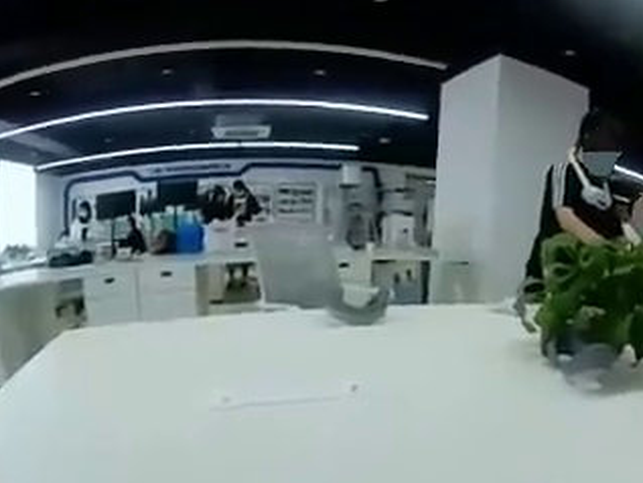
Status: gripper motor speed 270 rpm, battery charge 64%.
What depth does the camera see the point at (353, 108) at? Measure in metres. No need to be exact. Tell me briefly.
I'd say 4.8 m.
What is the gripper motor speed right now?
The gripper motor speed is 270 rpm.
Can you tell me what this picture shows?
It shows an office-like room with white desks, a leafy plant, a masked person standing on the right and several people in the background.
The point at (201, 445) vs the point at (226, 244), which is nearer the lens? Tell me briefly.
Closer: the point at (201, 445)
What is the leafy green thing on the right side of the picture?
It is a leafy green plant.
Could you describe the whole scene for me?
A large white table fills the foreground, with a green plant at its right side and a person in a dark top and face mask standing behind the plant. Further back, several people are gathered around white desks with monitors. The ceiling is dark with long strips of white light, and a thick white pillar stands on the right.
Could you estimate how far the potted green plant at (609, 299) is from the camera? Measure in metres. No need to be exact. Tell me briefly.
Its depth is about 0.7 m.
